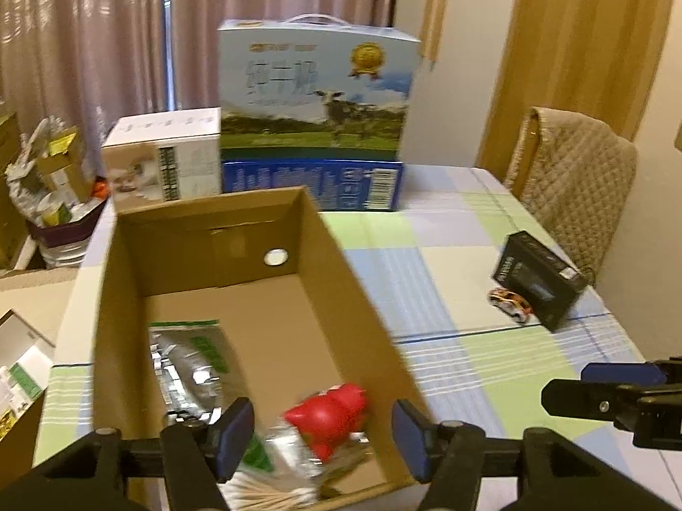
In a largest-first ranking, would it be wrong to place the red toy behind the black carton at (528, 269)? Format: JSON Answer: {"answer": "no"}
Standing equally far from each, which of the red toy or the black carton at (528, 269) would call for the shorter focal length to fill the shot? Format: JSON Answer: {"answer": "the black carton"}
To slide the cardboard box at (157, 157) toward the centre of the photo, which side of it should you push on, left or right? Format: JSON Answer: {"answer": "left"}
